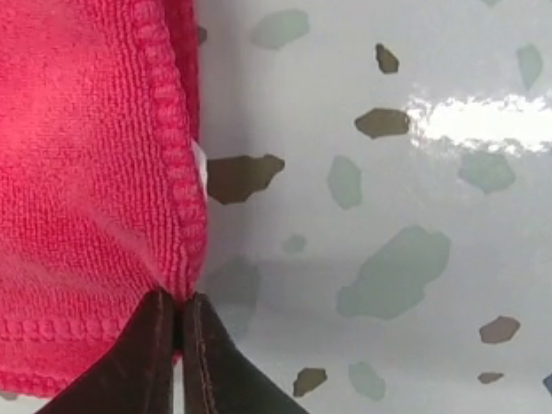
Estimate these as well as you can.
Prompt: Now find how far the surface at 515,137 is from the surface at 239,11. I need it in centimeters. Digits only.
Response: 5.8

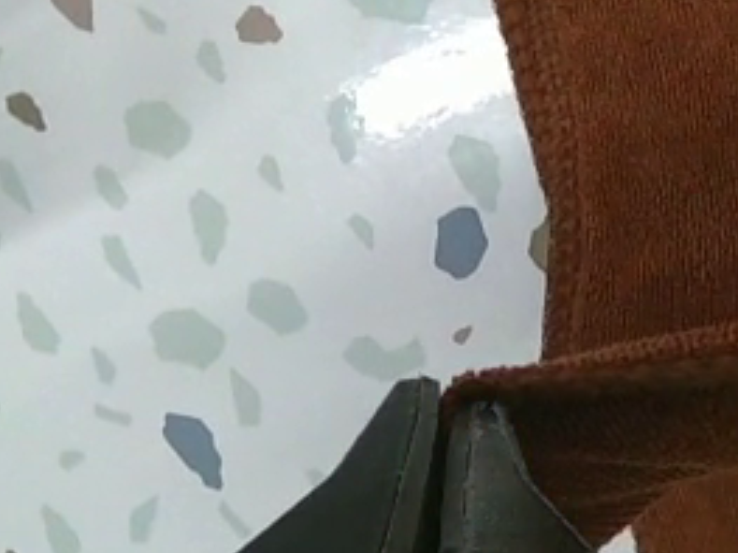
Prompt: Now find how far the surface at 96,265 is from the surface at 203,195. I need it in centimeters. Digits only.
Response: 3.7

